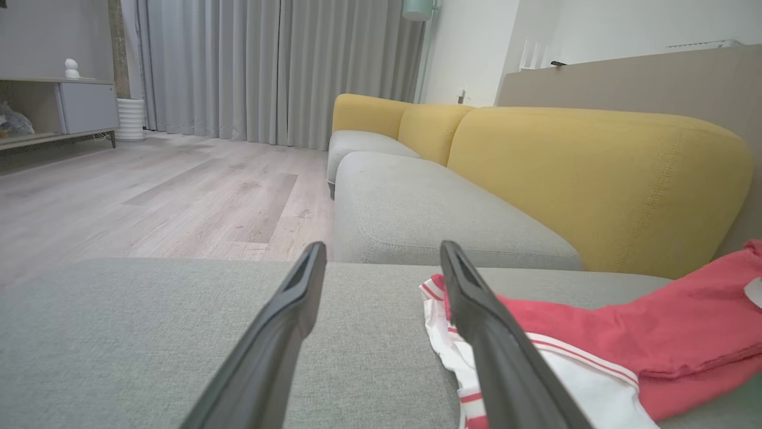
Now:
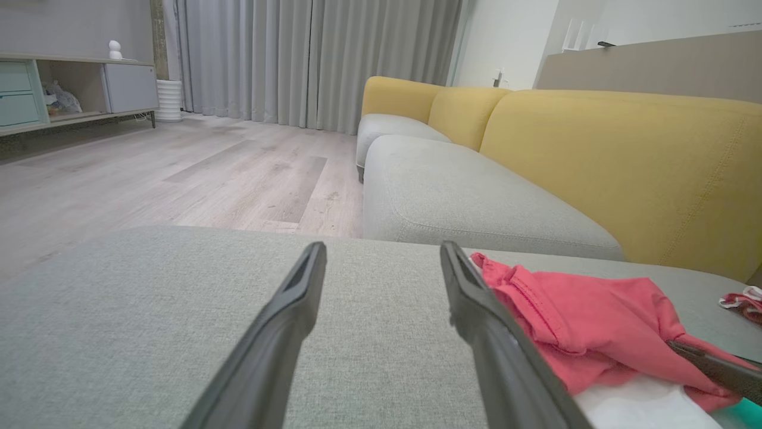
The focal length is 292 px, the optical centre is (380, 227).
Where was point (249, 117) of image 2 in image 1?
[216, 134]
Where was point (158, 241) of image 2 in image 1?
[106, 276]
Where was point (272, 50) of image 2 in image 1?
[240, 68]
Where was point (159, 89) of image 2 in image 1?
[120, 107]
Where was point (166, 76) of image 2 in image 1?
[128, 95]
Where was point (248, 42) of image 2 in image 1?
[214, 60]
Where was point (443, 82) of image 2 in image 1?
[410, 99]
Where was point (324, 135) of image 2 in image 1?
[295, 152]
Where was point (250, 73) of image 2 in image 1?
[217, 91]
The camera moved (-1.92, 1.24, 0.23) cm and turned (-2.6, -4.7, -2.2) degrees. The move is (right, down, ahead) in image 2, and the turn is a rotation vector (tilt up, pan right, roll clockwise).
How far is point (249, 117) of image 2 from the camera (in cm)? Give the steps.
Same point in image 1: (216, 134)
Lens distortion: small
With the camera's turn undone = (216, 134) rotated by (2.6, 4.7, 2.2) degrees = (248, 118)
Parallax in x = 248 - 249 = -1 px, too small to triangulate
Estimated depth ≈ 332.7 cm
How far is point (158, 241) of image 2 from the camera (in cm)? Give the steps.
Same point in image 1: (106, 276)
Lens distortion: too large to triangulate
Estimated depth ≈ 32.7 cm
